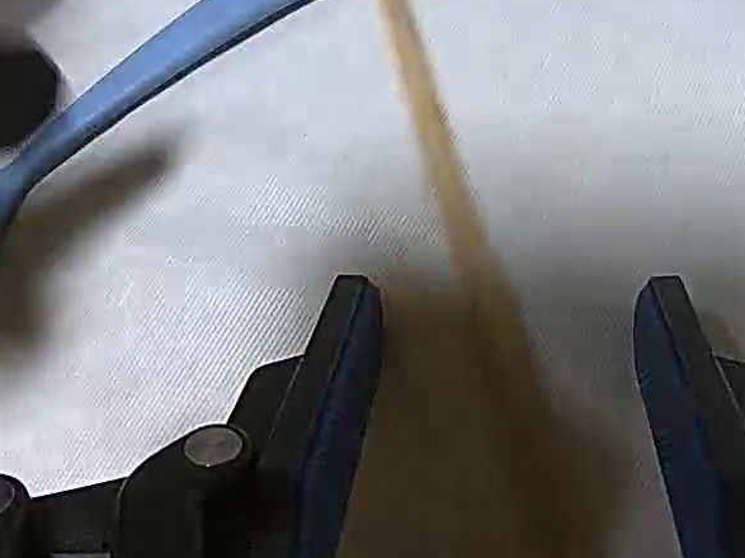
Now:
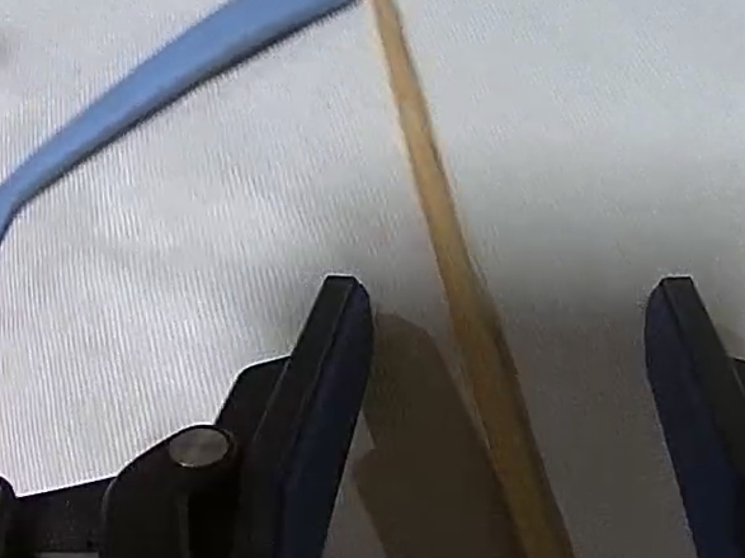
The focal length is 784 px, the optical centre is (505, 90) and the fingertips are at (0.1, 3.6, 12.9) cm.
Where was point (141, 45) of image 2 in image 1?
[150, 21]
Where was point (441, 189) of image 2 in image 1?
[450, 155]
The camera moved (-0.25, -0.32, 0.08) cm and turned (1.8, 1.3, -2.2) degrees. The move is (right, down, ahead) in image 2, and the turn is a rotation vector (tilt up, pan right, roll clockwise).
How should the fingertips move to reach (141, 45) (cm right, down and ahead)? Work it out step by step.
Same point in image 1: (150, 21)
Lens distortion: too large to triangulate
Estimated depth ≈ 16.2 cm
Right of the camera ≈ -8.2 cm
Down from the camera ≈ -1.0 cm
Offset = (right, down, depth) - fingertips = (-8.2, -1.0, 16.2) - (0.1, 3.6, 12.9) = (-8.3, -4.6, 3.3) cm
Between the fingers? no
